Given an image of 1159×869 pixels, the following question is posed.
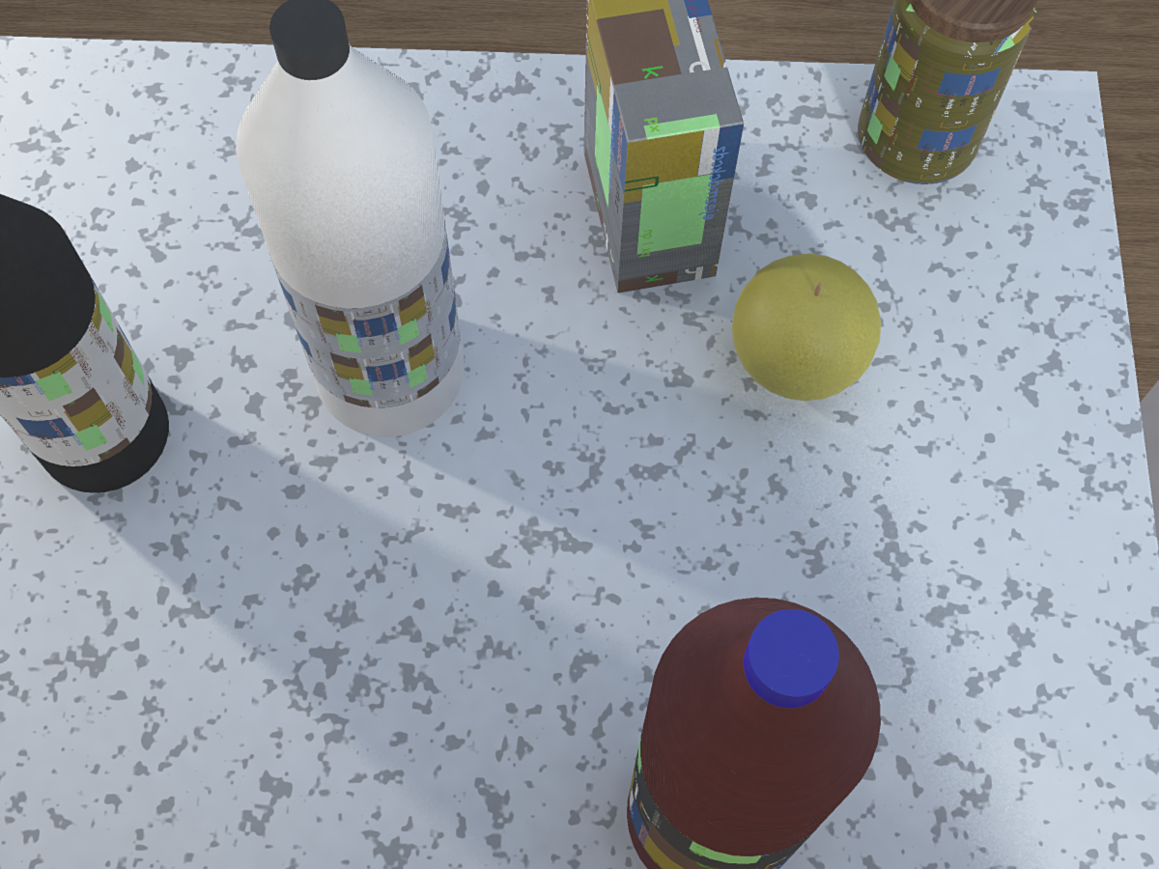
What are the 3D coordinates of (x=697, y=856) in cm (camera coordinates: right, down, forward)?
(5.1, 18.4, 65.5)

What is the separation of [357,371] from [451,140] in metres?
0.225

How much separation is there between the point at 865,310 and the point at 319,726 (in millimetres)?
372

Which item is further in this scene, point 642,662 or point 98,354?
point 642,662

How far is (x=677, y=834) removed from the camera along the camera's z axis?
2.098 ft

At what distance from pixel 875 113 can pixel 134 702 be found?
0.546m

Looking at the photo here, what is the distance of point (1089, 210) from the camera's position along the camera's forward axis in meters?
0.937

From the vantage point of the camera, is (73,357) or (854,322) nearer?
(73,357)

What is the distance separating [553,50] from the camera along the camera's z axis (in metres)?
2.125

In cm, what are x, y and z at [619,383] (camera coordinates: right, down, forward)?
(2.4, -3.0, 88.6)

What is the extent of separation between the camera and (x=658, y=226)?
0.848m

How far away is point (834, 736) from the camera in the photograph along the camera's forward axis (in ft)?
1.763

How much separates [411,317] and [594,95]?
19.0 centimetres

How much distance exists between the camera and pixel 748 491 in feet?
2.820

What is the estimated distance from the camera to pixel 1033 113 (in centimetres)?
96.6

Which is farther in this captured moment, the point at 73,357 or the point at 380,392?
the point at 380,392

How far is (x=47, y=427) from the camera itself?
0.772 metres
